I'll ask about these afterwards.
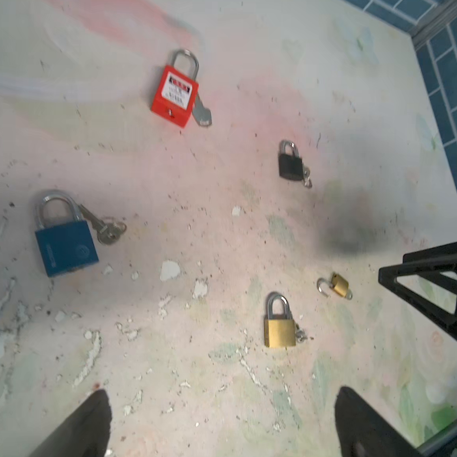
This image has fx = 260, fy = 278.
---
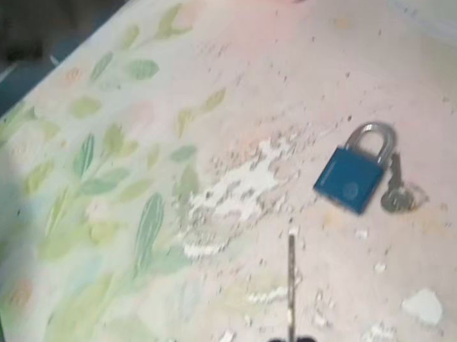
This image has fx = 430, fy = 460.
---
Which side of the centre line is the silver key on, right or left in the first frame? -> left
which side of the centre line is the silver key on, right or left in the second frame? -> right
